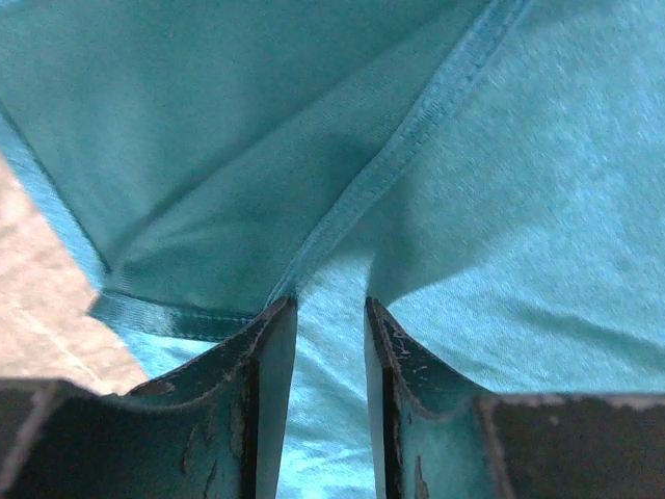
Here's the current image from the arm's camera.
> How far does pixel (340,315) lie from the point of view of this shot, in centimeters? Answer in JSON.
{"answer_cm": 16.0}
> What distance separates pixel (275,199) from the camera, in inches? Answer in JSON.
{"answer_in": 5.3}
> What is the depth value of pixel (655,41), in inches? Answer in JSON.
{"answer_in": 4.3}
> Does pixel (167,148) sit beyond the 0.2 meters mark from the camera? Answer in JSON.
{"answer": false}
